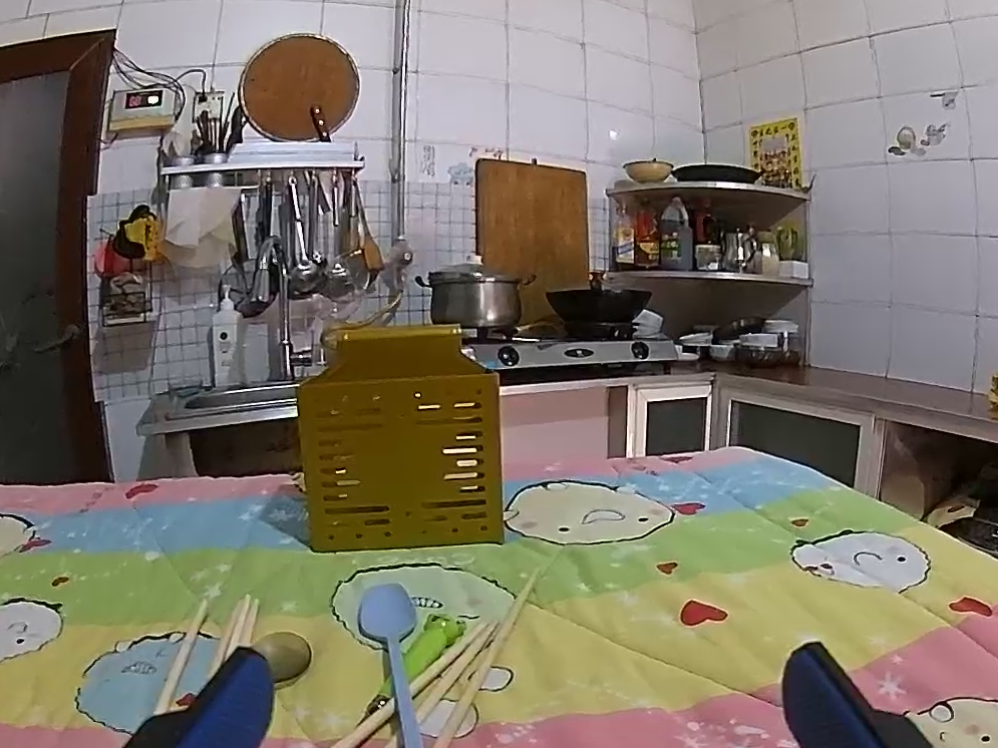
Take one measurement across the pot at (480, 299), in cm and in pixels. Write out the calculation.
Real size ~ 27.7 cm
Edges: (418, 283), (521, 302)
Apparent size = sqrt((521 - 418)**2 + (302 - 283)**2) = 105 px
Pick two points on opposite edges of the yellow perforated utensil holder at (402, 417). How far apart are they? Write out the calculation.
Real size ~ 15.0 cm
Edges: (301, 443), (500, 433)
Apparent size = sqrt((500 - 301)**2 + (443 - 433)**2) = 199 px
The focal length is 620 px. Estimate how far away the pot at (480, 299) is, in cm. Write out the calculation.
Distance from the camera = focal length * real size / apparent size = 620 * 27.7 / 105 = 163.6 cm
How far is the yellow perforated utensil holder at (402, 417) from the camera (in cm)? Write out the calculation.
Distance from the camera = focal length * real size / apparent size = 620 * 15.0 / 199 = 46.7 cm
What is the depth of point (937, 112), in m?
1.394
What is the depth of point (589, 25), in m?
1.921
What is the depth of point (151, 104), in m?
1.275
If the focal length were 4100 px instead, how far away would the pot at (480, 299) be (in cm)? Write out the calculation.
Distance from the camera = focal length * real size / apparent size = 4100 * 27.7 / 105 = 1081.6 cm
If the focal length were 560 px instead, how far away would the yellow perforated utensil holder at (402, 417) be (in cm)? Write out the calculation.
Distance from the camera = focal length * real size / apparent size = 560 * 15.0 / 199 = 42.2 cm
